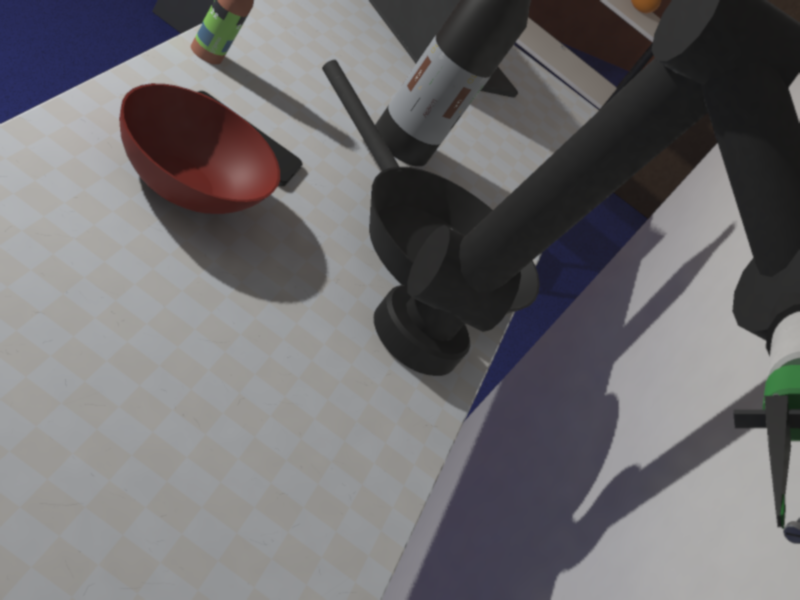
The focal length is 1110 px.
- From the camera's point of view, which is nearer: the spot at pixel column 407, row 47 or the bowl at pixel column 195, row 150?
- the bowl at pixel column 195, row 150
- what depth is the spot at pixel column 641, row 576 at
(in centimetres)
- about 100.6 centimetres
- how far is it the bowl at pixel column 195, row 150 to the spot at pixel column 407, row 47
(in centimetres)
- about 63.6 centimetres
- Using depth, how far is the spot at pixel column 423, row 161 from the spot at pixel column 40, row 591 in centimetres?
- about 88.1 centimetres
